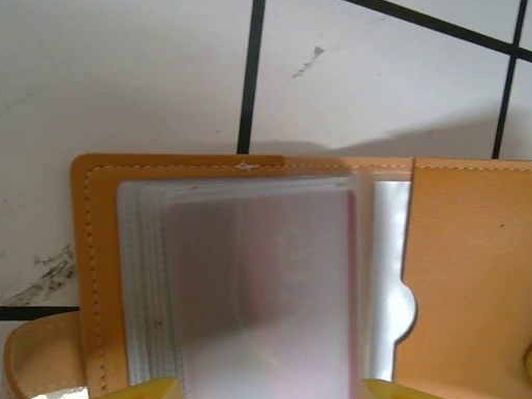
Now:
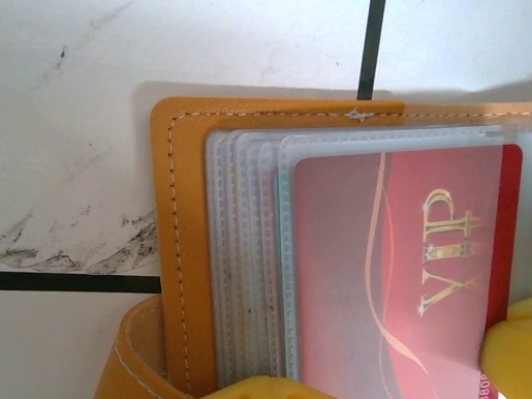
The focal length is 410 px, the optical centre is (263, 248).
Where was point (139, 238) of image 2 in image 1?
[50, 275]
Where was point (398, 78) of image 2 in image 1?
[272, 139]
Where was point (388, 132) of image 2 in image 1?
[253, 188]
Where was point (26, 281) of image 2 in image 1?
out of view
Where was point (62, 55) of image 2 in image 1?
out of view
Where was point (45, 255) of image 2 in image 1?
out of view
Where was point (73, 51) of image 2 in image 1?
out of view
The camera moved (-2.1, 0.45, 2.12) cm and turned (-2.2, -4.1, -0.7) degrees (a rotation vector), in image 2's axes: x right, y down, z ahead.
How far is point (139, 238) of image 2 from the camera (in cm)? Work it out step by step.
Match in image 1: (50, 275)
Lens distortion: small
With the camera's turn undone = (50, 275) rotated by (2.2, 4.1, 0.7) degrees = (86, 256)
Disparity in x = 86 - 139 = -53 px
Pixels from centre = 86 - 263 = -177 px
Depth = (focal length * move right - pixels from centre * move ahead) / disparity = (410 * (-2.1) - (-177) * 2.12) / (-53) = (-861 - (-375.24)) / (-53) = -485.76 / (-53) = 9.2 cm
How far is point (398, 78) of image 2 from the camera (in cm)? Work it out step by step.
Match in image 1: (272, 139)
Lens distortion: small
With the camera's turn undone = (272, 139) rotated by (2.2, 4.1, 0.7) degrees = (303, 122)
Disparity in x = 303 - 398 = -95 px
Pixels from centre = 303 - 263 = 40 px
Depth = (focal length * move right - pixels from centre * move ahead) / disparity = (410 * (-2.1) - 40 * 2.12) / (-95) = (-861 - 84.8) / (-95) = -945.8 / (-95) = 10.0 cm
